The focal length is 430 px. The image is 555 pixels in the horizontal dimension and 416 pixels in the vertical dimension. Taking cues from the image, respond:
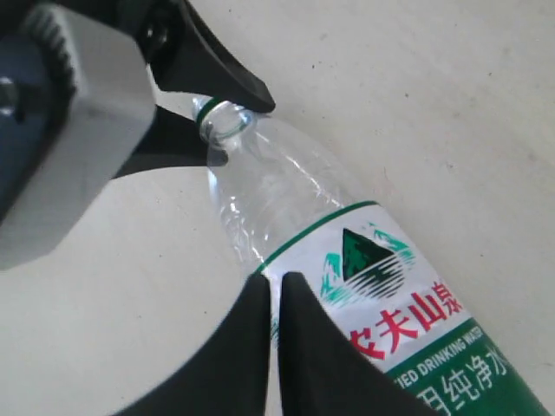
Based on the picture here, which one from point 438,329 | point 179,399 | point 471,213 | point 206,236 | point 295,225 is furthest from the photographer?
point 206,236

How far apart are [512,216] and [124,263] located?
216mm

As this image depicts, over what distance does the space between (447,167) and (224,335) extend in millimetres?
145

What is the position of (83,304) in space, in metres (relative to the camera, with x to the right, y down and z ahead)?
(-0.126, 0.075, 0.281)

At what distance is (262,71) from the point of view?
0.24 meters

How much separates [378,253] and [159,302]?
15.7cm

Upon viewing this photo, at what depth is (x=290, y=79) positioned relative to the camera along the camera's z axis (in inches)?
9.17

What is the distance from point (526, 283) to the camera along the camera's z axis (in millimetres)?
175

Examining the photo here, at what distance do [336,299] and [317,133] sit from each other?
103 millimetres

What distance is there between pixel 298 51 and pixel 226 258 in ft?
0.40

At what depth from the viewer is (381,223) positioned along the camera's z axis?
0.15m

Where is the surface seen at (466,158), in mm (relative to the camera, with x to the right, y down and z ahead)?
(84, -14, 190)

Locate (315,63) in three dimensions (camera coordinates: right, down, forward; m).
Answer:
(0.021, -0.067, 0.227)

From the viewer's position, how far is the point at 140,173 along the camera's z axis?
10.71 inches

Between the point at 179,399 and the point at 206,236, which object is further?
the point at 206,236

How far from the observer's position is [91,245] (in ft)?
0.93

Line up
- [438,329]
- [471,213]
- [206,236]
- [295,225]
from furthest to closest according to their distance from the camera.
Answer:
[206,236]
[471,213]
[295,225]
[438,329]

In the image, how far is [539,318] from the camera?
17.1 centimetres

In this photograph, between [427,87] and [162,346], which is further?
[162,346]

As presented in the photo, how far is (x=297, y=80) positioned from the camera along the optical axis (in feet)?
0.76

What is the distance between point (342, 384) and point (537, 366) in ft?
0.47

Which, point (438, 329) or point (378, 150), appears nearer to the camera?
point (438, 329)

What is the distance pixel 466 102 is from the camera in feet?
0.63
